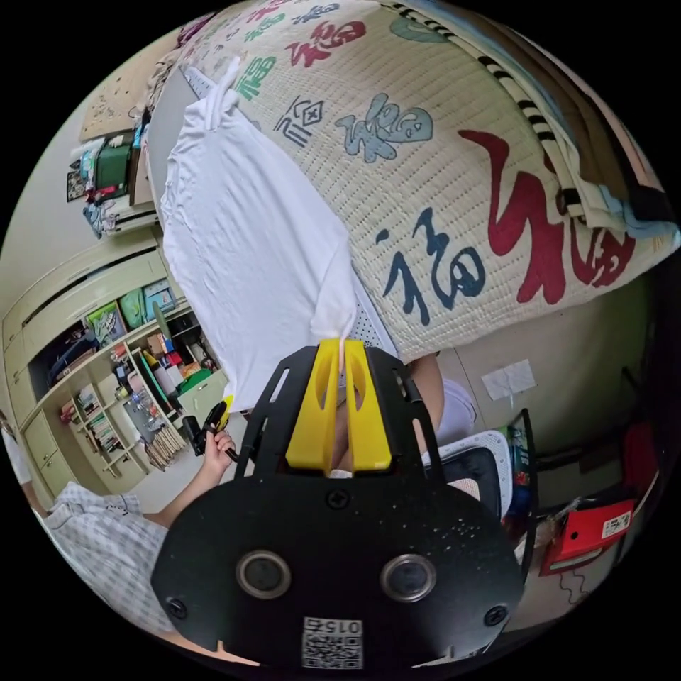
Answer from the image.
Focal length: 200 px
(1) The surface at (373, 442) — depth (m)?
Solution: 0.065 m
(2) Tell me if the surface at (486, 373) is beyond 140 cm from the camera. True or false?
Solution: False
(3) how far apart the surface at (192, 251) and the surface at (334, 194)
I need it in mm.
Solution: 455 mm
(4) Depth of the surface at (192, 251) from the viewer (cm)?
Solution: 42.4 cm
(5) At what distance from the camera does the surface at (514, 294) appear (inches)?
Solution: 6.6 in
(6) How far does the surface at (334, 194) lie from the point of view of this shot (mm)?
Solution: 215 mm
